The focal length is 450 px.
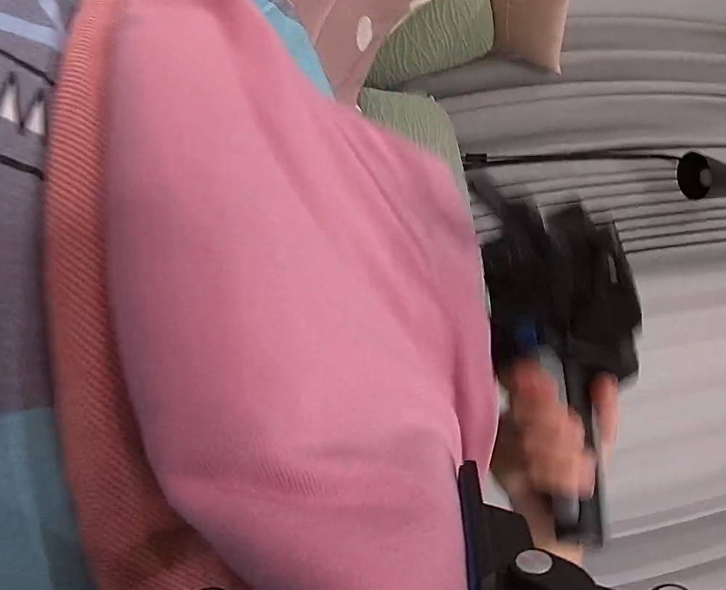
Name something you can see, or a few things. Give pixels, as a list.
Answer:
- folded pink garment (296, 340)
- folded orange garment (82, 340)

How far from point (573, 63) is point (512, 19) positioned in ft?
0.975

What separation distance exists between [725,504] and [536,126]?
120.9 centimetres

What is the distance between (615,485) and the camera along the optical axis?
3.146 ft

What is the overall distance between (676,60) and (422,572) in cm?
157.1

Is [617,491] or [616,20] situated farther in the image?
[616,20]

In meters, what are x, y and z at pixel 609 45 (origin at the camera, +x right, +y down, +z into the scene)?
(0.711, -0.820, 1.098)

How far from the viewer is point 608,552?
3.053ft

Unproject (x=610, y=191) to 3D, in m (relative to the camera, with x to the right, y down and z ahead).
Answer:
(0.629, -0.294, 1.032)

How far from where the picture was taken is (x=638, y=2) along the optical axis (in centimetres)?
102.1

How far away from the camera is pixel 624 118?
105.3cm

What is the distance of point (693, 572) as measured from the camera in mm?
830

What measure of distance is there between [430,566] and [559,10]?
1.182 metres

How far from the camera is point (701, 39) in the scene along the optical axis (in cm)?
100.8

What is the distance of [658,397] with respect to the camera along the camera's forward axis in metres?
0.950

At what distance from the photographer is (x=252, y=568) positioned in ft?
0.199

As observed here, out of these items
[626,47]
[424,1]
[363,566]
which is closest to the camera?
[363,566]

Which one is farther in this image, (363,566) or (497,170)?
(497,170)
